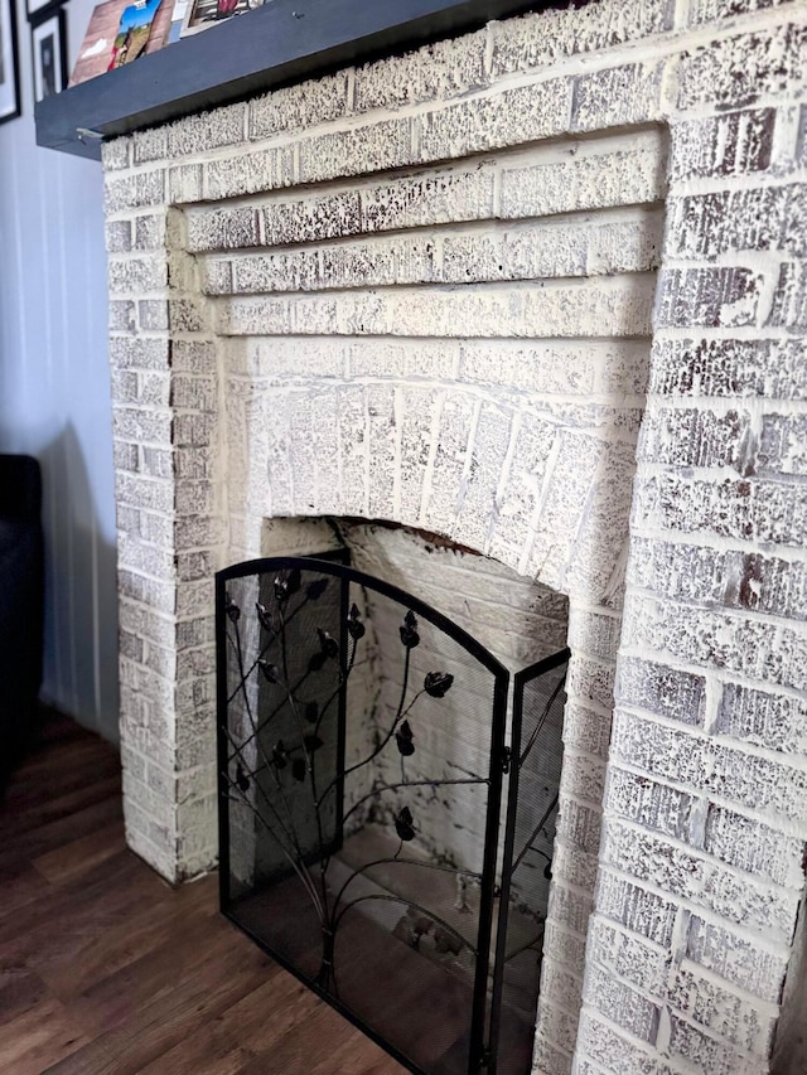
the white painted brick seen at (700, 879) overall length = 22 cm
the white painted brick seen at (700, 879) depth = 110 cm
